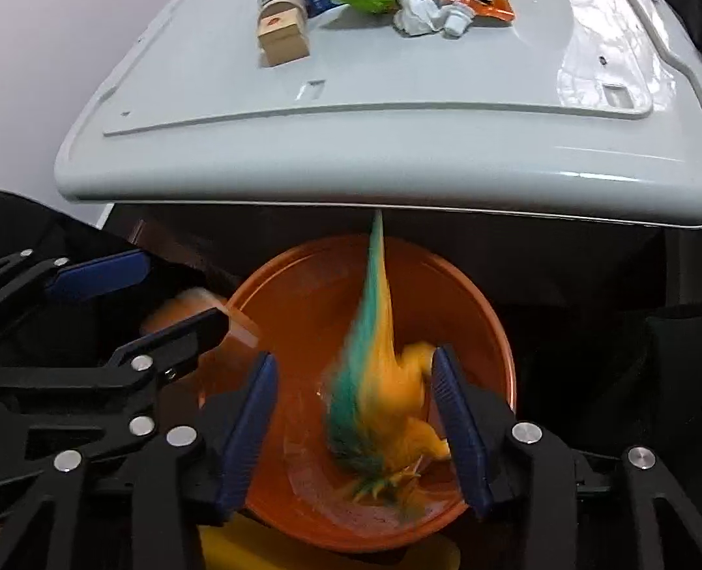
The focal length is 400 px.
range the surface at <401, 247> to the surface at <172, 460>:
25.4 centimetres.
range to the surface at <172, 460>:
6.7 centimetres.
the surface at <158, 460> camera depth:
6.7 centimetres.
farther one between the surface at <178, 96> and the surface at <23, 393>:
The surface at <178, 96>.
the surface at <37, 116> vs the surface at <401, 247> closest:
The surface at <401, 247>.
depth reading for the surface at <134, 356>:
12.4 centimetres.
